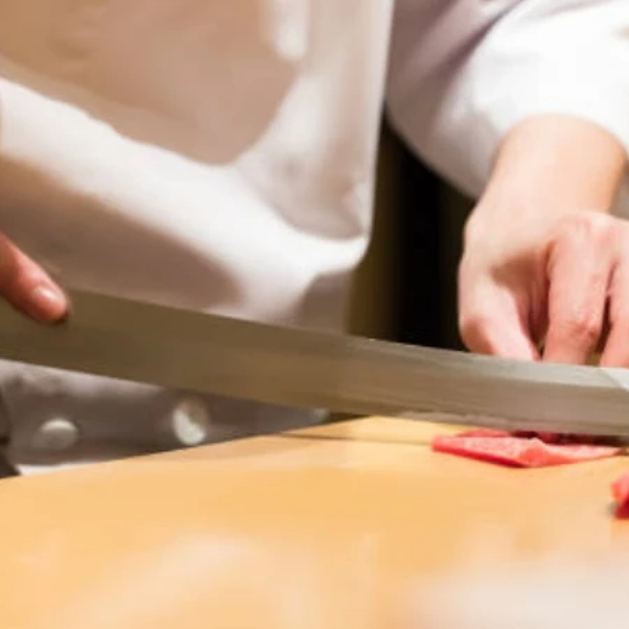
<question>Please report the distance between the lens and the long sushi knife. Reply in plain English.</question>
<answer>Depth: 1.066 m.</answer>
<question>Please report the distance between the lens and the piece of sashimi at (x=519, y=450). Reply in plain English.</question>
<answer>Depth: 1.049 m.</answer>
<question>Please report the distance between the lens and the surface at (x=9, y=440). Reply in plain English.</question>
<answer>Depth: 1.167 m.</answer>
<question>Please report the distance between the lens and the surface at (x=46, y=78). Reply in plain English.</question>
<answer>Depth: 1.151 m.</answer>
